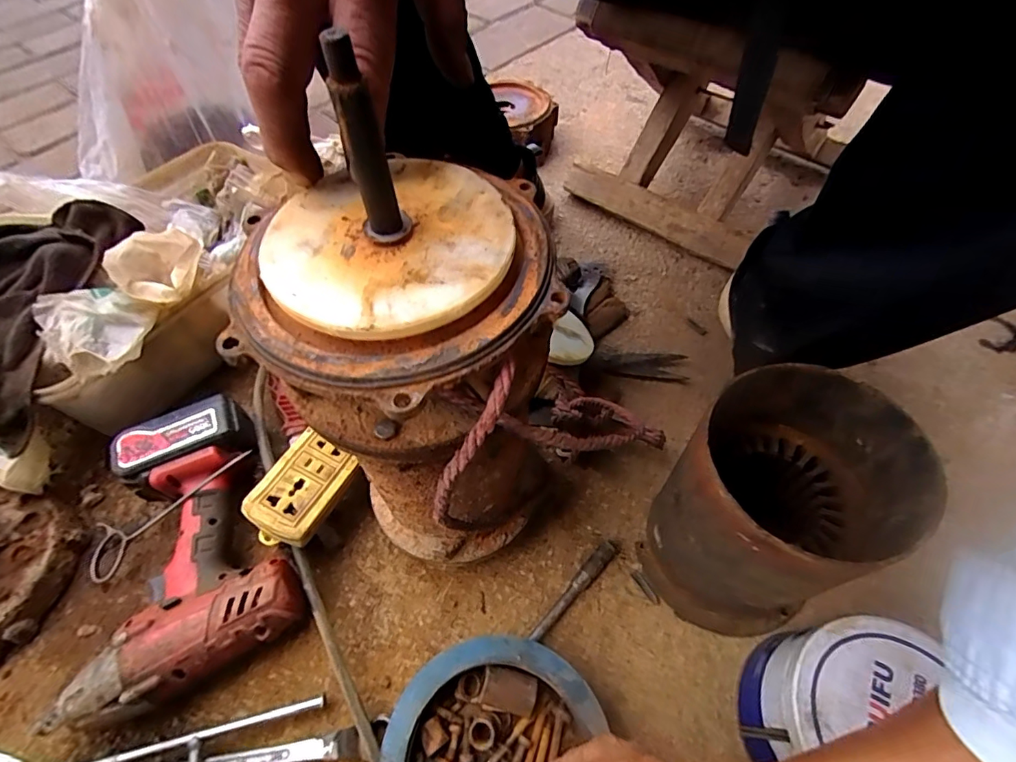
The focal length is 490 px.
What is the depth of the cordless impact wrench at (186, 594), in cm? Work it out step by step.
Edge pixels: (173, 410), (173, 698)
Real size across the view: about 24.1 cm
Size in pixels = 698 - 410 = 288 px
Distance = focal length * real size / size in pixels = 490 * 24.1 / 288 = 41.0 cm
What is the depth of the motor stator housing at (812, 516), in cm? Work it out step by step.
Edge pixels: (649, 508), (945, 508)
Real size across the view: about 21.6 cm
Size in pixels = 945 - 649 = 296 px
Distance = focal length * real size / size in pixels = 490 * 21.6 / 296 = 35.8 cm
